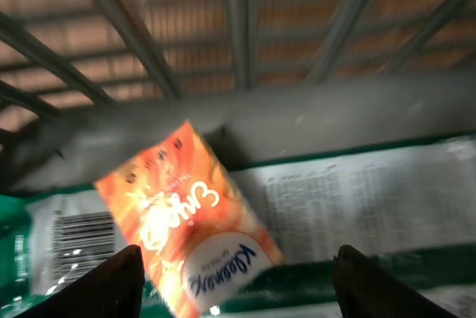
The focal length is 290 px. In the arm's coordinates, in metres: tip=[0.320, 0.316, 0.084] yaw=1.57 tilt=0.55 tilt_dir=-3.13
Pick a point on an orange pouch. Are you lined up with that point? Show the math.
Orange pouch: at (183, 213)
Going straight down, the gripper lands at: (235, 246)
Error right in the image ≈ -0.022 m
Error up in the image ≈ 0.014 m
Image right, in the arm's axes = (cos(yaw), sin(yaw)) = (cos(1.57), sin(1.57)) = (0.001, 1.000)
Image up, in the arm's axes = (-sin(yaw), cos(yaw)) = (-1.000, 0.001)
Move = error right · image right + error up · image up = -0.022 · (0.001, 1.000) + 0.014 · (-1.000, 0.001) = (-0.014, -0.022) m
Target = tip + move = (0.320, 0.316) + (-0.014, -0.022) = (0.306, 0.294) m
Distance to move = √((-0.014)² + (-0.022)²) = 0.026 m
Lined up (within 0.02 m)? 0.026 ≥ 0.02, so no
